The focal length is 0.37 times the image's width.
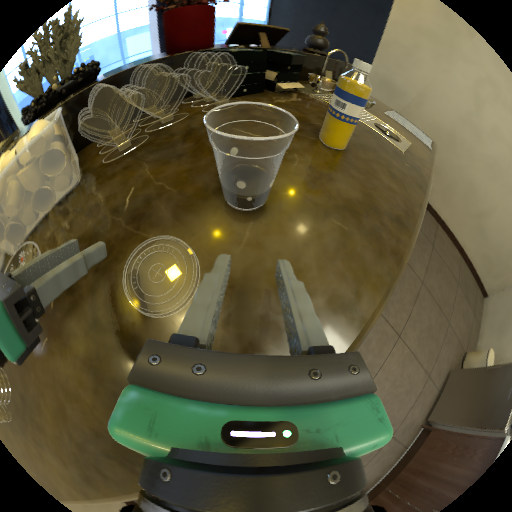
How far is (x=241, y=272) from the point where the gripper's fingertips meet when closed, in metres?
0.044

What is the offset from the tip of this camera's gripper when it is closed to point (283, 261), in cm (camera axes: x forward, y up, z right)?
(-0.8, 0.4, 2.6)

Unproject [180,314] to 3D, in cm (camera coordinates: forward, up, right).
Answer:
(18.3, -6.2, -8.0)

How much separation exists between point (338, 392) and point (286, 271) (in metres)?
0.104

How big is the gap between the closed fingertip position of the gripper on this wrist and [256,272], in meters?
0.043

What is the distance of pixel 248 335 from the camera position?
0.594ft

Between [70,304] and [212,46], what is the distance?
2.460 feet

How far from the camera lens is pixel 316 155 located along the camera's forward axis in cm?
31.6

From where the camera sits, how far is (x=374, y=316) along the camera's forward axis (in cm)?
20.1

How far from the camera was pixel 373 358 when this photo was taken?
97.2 centimetres

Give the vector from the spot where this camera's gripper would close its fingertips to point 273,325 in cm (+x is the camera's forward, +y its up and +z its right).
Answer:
(1.9, -6.4, 2.0)

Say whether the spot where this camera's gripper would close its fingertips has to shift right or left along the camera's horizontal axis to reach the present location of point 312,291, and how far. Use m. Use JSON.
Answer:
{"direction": "right", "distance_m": 0.066}

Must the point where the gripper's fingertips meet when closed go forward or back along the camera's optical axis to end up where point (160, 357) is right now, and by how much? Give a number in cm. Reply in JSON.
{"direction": "back", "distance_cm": 11.8}

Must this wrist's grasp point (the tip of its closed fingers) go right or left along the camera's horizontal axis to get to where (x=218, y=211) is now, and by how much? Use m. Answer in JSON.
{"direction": "left", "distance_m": 0.047}

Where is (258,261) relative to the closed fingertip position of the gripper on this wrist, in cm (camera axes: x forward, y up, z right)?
(4.8, 0.2, 0.5)

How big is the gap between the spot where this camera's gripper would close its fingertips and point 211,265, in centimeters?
6.3

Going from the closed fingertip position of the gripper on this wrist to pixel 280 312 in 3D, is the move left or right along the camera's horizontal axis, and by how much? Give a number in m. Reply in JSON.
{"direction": "right", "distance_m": 0.028}

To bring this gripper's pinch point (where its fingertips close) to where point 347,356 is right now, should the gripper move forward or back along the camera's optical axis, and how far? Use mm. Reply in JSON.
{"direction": "back", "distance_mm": 110}

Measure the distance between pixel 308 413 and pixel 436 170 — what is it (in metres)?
2.619

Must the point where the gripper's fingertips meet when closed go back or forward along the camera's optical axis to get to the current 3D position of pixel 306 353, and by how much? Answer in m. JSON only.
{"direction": "back", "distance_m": 0.094}
